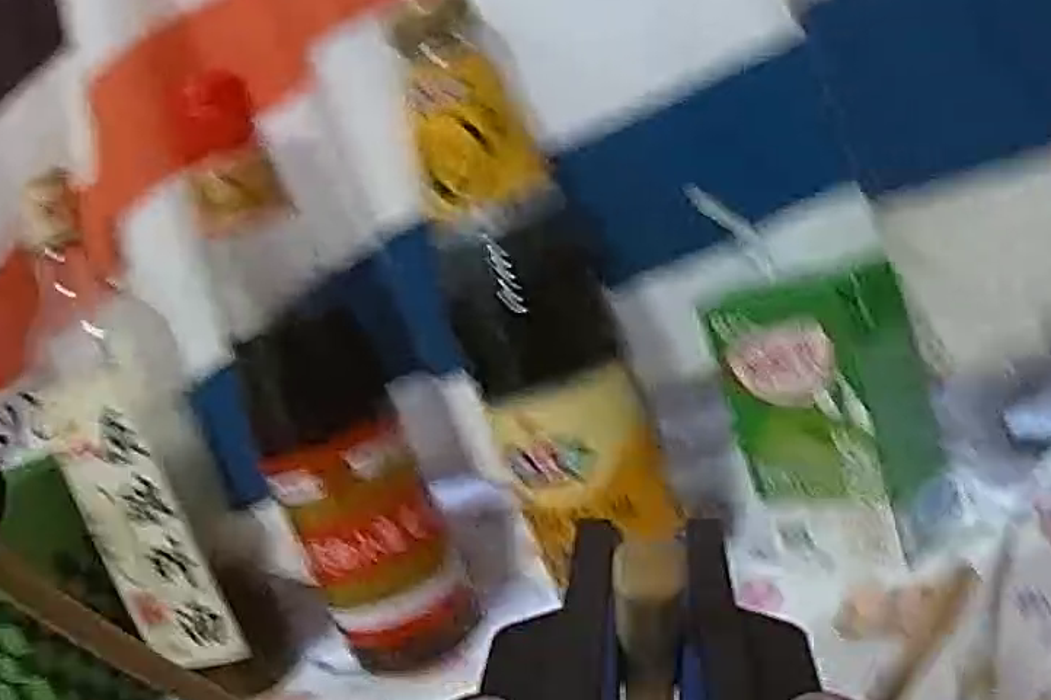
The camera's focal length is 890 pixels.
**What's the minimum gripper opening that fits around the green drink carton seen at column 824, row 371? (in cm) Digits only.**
7.4

